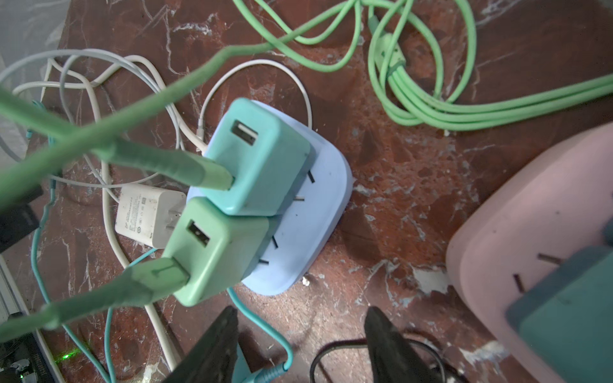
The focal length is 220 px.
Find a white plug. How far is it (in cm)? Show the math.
Position in the image: (149, 215)
Opposite edges: (144, 244), (155, 187)
Span in pixels = √((155 − 144)² + (244 − 187)²) = 58 px
Physical span ≈ 4.6 cm
Distance = focal length × physical span ÷ span in pixels = 220 × 4.6 ÷ 58 = 17.4 cm
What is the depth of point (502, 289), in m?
0.088
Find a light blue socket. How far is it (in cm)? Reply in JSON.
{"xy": [318, 212], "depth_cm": 11.9}
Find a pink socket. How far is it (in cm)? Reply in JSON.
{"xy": [530, 232], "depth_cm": 8.6}
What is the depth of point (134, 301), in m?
0.070
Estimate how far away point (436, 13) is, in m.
0.130
